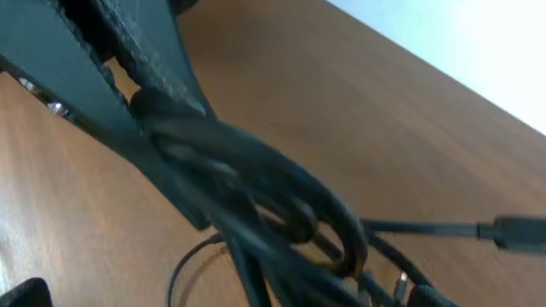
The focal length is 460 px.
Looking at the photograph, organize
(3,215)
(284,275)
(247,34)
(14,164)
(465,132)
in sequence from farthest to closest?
(247,34) > (465,132) > (14,164) > (3,215) > (284,275)

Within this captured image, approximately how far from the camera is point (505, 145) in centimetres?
66.5

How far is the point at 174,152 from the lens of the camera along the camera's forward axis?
10.5cm

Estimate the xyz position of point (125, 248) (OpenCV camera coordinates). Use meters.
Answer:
(-0.171, 0.110, 0.516)

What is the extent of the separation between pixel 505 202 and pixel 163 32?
576 millimetres

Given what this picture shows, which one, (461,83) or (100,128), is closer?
(100,128)

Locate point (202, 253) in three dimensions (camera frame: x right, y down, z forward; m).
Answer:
(-0.081, 0.113, 0.516)

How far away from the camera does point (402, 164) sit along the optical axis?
2.062 feet

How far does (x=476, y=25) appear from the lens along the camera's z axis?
2.322ft

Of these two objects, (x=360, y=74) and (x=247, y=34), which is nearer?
(x=360, y=74)

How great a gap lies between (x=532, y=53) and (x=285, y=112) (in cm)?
34.8

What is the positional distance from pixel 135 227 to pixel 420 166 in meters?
0.380

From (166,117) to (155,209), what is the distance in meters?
0.473

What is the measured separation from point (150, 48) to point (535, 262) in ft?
1.782

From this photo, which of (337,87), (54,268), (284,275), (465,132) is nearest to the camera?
(284,275)

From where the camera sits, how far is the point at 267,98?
0.726 metres

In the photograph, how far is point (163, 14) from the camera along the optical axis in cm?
11.3

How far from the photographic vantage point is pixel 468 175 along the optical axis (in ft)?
2.026

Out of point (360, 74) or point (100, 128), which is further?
point (360, 74)

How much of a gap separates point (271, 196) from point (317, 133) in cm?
57.2

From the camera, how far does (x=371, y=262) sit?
20.34 inches

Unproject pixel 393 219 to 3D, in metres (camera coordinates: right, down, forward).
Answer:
(0.143, 0.079, 0.562)

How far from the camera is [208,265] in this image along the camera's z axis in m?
0.506
